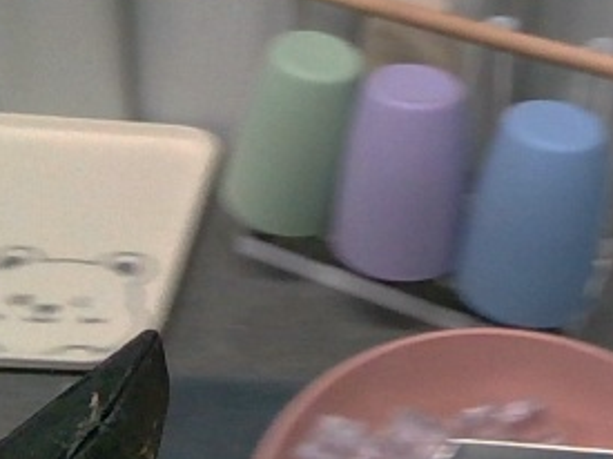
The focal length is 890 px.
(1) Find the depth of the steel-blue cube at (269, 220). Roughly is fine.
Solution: I'd need a view that shows the steel-blue cube, and this one doesn't.
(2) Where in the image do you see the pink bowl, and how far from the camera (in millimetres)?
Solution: (400, 391), 397 millimetres
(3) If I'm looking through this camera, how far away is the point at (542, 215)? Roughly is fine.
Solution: About 441 millimetres.
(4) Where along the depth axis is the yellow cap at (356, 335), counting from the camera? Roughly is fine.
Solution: I can't spot any yellow cap.
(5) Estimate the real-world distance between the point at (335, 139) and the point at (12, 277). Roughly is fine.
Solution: I get 230 millimetres.
